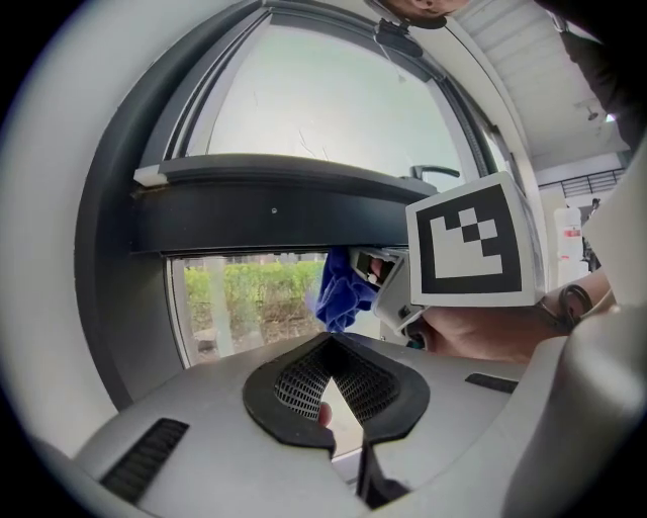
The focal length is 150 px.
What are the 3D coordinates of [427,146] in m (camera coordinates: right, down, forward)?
(0.283, -0.323, 0.344)

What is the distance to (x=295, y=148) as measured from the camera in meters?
0.22

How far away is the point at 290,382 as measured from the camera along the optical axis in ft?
0.20

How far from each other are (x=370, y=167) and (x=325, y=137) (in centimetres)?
10.2

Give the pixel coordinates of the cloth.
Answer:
(343, 288)

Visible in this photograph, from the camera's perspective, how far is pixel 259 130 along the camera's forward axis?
0.20 metres

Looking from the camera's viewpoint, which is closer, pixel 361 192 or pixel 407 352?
pixel 407 352

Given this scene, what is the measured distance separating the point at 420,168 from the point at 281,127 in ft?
0.95

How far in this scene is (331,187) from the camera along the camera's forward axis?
0.17m

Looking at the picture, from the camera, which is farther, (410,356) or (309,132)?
(309,132)

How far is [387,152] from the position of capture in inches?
11.21

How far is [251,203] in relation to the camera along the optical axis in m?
0.14

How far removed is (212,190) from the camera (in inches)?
5.01

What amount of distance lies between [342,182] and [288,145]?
5.15 inches

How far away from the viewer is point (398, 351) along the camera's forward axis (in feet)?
0.24

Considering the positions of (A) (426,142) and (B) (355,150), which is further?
(A) (426,142)

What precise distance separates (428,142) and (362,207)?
40.8cm

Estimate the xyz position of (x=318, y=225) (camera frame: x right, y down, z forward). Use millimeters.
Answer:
(-13, -36, 173)
